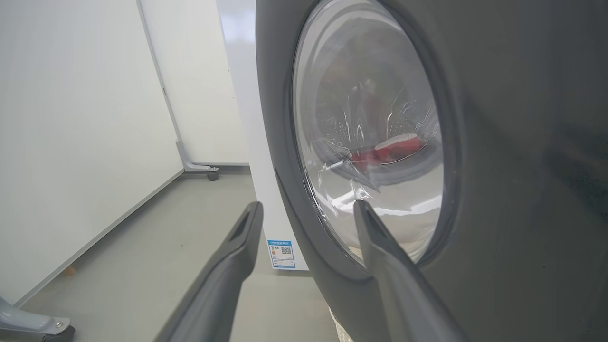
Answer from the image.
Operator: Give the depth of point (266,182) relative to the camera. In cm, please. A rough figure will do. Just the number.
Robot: 52
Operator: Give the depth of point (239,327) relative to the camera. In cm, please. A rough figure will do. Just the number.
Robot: 50
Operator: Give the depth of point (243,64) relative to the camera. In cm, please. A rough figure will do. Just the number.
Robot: 40
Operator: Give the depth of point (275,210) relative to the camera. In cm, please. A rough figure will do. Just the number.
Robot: 55
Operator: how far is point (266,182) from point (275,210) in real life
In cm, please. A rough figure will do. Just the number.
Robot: 8
